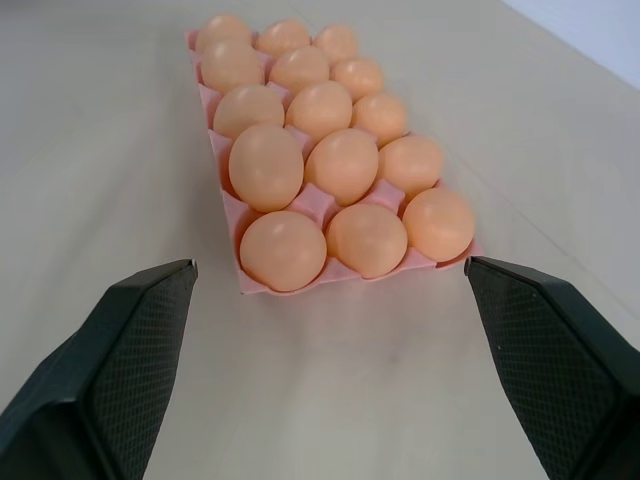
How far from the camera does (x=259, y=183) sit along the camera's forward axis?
20.0cm

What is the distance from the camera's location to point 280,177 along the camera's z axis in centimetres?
20.1

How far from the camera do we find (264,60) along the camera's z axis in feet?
0.94

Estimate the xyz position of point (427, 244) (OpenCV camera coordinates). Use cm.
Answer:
(6.1, 0.3, 21.3)

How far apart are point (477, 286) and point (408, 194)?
0.483ft

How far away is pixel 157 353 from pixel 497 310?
0.07 meters

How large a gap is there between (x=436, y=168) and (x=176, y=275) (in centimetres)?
19.2

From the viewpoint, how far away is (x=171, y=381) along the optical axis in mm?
84

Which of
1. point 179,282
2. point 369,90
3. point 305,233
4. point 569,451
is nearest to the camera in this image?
point 569,451

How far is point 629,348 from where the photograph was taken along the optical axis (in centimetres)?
6.1

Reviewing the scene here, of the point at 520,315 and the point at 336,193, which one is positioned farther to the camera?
the point at 336,193

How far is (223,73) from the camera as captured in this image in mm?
253

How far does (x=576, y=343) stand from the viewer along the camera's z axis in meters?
0.06

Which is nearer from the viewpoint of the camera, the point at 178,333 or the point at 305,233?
the point at 178,333

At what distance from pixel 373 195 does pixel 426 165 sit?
1.66 inches

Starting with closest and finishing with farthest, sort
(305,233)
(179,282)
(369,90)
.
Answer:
(179,282), (305,233), (369,90)

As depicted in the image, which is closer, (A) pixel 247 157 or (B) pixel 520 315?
(B) pixel 520 315

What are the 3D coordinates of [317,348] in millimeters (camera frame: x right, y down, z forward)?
(2, 55, 198)

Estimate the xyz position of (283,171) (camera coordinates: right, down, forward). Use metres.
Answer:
(-0.015, -0.035, 0.202)

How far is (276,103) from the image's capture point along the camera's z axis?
0.768 ft

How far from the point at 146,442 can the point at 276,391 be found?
11.2 centimetres

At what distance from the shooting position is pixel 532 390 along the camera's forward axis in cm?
7.3

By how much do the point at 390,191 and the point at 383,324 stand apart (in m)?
0.08
